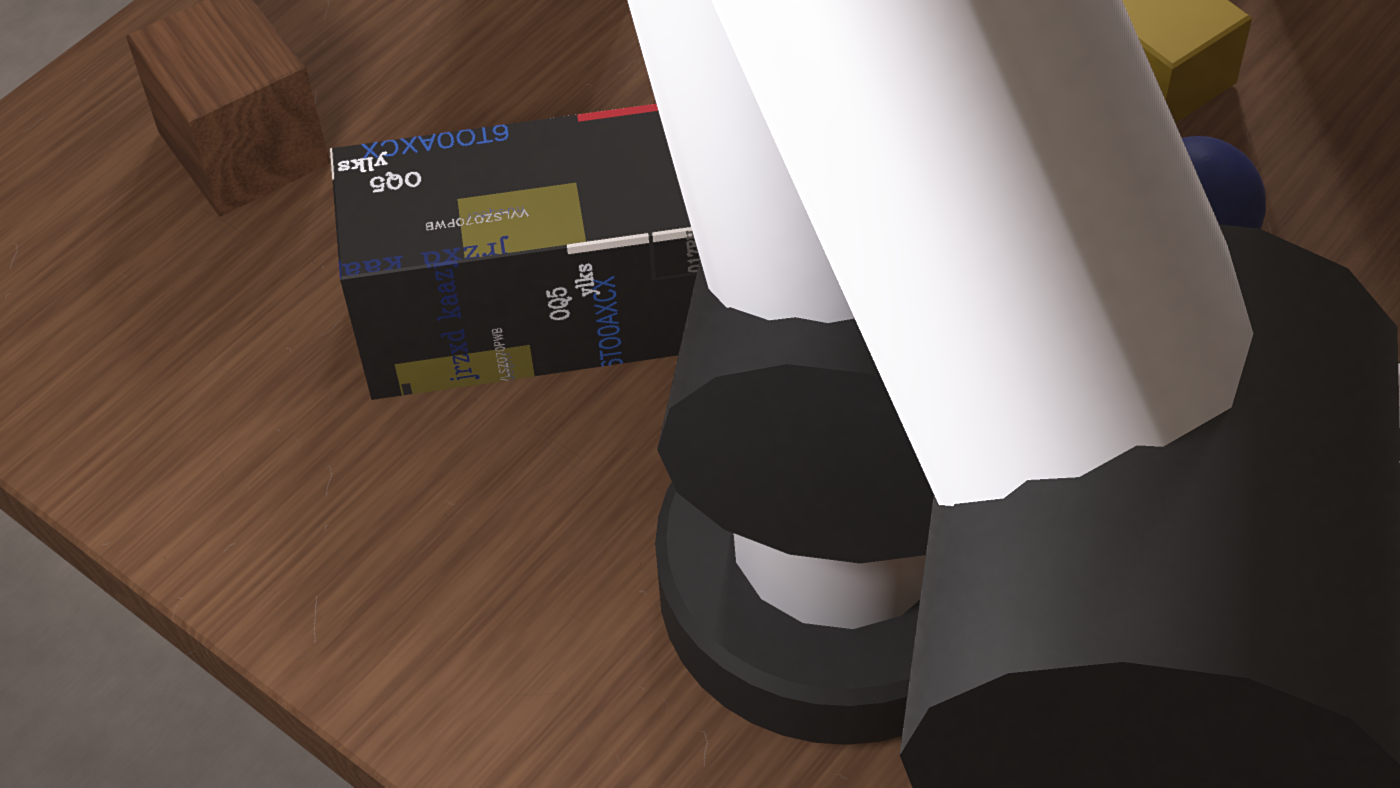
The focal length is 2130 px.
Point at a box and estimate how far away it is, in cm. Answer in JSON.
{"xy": [513, 250], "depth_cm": 74.8}
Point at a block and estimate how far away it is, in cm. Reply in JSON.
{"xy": [230, 100], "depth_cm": 81.9}
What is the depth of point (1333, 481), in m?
0.402
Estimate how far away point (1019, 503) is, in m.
0.406
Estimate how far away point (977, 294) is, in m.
0.400
